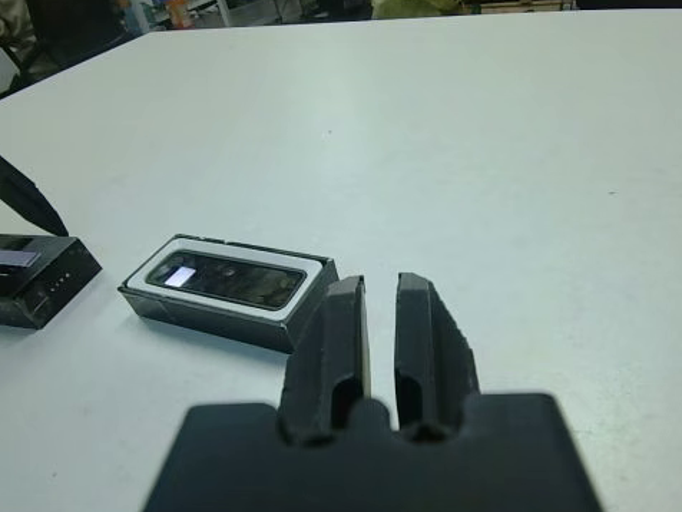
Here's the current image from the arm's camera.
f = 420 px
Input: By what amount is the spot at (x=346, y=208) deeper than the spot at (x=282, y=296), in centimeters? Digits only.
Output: 8.1
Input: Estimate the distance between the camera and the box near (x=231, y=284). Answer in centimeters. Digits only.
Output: 20.5
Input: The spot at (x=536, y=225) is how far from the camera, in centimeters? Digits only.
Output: 21.8
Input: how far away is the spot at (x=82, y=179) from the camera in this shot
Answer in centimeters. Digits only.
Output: 40.2
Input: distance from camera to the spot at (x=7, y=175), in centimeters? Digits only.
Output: 27.7
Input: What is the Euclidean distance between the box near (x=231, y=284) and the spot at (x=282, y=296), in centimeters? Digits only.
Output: 3.0
